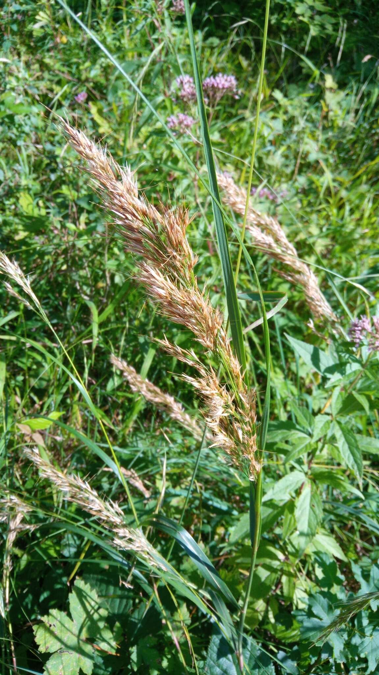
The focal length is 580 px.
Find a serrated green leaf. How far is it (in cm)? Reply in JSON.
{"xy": [307, 515], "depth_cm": 42.9}
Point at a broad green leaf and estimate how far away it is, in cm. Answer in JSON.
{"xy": [193, 553], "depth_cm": 33.4}
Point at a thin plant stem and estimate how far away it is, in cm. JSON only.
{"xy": [252, 566], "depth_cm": 31.3}
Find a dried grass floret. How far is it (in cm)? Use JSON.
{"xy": [178, 296], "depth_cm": 26.9}
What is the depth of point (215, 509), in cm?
49.6
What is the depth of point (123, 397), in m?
0.58
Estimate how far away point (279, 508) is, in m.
0.45
